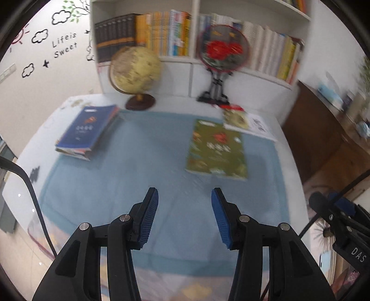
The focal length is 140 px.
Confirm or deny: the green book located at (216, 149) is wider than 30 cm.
No.
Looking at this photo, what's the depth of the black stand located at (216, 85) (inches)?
21.2 in.
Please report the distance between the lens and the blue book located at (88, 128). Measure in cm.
39.1 cm.
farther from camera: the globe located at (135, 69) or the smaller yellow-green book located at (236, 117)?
The smaller yellow-green book.
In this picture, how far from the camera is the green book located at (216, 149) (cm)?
42.1 cm.
